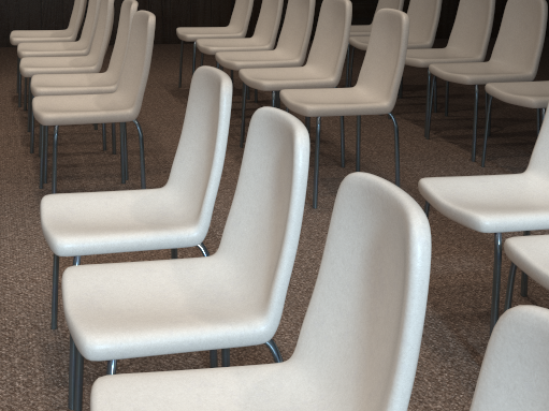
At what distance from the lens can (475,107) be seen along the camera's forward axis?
535cm

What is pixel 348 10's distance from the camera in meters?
5.03

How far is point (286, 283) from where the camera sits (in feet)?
7.15

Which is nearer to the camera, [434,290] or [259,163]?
[259,163]

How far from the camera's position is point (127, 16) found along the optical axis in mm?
4900

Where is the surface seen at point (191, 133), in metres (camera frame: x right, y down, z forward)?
(-0.26, -0.23, 3.02)

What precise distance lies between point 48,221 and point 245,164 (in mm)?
688

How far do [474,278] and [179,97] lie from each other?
11.5 ft

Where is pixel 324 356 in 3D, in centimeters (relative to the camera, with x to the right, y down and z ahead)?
(9, 29, 195)

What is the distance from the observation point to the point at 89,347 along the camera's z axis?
2071mm

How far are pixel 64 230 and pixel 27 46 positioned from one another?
356cm

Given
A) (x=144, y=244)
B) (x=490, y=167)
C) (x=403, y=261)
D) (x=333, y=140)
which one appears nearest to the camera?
(x=403, y=261)

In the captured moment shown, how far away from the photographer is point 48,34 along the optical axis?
6.54 metres

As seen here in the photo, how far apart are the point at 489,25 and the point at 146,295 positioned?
413 cm

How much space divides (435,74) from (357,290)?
3904 mm

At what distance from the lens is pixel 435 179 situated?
10.9ft

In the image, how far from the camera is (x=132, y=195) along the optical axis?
3.03 m

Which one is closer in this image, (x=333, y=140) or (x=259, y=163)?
(x=259, y=163)

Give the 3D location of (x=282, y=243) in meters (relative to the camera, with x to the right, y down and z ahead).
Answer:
(0.02, 0.08, 2.24)

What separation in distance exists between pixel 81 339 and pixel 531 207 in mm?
1626

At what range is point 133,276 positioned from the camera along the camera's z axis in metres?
2.43

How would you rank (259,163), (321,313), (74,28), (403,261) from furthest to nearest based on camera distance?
(74,28), (259,163), (321,313), (403,261)

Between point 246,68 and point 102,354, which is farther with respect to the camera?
point 246,68
